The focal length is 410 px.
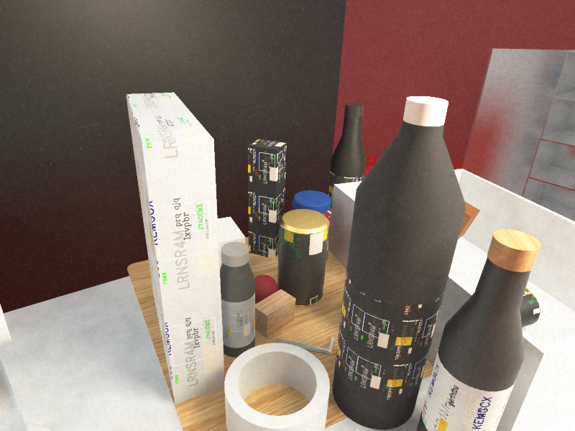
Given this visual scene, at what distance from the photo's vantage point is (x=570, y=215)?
7.255ft

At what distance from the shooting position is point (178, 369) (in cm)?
40.6

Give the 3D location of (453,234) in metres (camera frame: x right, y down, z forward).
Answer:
(0.129, 0.015, 0.319)

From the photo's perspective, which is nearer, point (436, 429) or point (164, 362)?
point (436, 429)

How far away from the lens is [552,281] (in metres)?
0.603

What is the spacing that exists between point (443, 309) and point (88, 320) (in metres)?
0.436

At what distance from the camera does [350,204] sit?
61.4 cm

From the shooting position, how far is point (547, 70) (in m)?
1.893

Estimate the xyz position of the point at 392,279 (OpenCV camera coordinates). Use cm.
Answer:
(8.4, 5.1, 32.9)

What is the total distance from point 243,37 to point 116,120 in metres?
0.317

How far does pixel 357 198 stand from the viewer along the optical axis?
1.105 ft

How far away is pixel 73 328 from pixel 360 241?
0.393 m

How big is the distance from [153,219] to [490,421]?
314 millimetres

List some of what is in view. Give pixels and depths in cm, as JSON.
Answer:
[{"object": "box", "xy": [265, 195], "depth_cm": 63.1}, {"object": "bottle", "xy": [397, 270], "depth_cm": 32.4}]

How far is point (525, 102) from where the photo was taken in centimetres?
194.4

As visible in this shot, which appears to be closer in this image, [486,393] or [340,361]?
[486,393]

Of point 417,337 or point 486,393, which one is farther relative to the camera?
point 417,337

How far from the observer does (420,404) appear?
43.7 cm
